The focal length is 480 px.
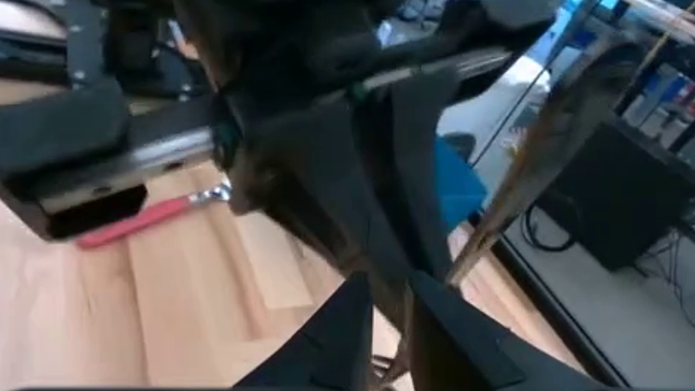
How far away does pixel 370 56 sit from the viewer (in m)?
0.15

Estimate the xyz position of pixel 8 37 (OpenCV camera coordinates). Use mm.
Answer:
(-354, -165, 497)

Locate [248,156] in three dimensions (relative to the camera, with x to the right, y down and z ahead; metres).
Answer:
(-0.026, -0.010, 0.127)

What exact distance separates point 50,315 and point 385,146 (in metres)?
0.28

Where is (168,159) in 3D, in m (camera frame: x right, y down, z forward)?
(-0.051, -0.010, 0.137)

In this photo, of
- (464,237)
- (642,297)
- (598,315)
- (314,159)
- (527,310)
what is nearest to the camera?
(314,159)

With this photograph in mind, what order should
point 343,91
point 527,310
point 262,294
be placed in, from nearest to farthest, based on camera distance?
1. point 343,91
2. point 262,294
3. point 527,310

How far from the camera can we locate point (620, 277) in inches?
91.15

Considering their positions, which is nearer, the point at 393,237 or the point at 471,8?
the point at 393,237

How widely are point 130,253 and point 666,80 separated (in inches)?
144.07

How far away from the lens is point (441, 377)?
0.08 m

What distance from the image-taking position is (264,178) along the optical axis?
14.0cm

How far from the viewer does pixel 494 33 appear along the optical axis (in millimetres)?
167

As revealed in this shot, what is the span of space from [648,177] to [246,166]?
242.8cm

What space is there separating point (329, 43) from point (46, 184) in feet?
0.27

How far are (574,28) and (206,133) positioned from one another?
462.9cm

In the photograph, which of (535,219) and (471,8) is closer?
(471,8)

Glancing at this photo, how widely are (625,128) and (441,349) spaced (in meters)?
2.55

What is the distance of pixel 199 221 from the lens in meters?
0.42

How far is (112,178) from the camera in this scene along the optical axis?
128 millimetres

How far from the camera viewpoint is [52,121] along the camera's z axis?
0.11 m

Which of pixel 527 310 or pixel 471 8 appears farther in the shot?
pixel 527 310

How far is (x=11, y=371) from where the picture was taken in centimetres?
27.2
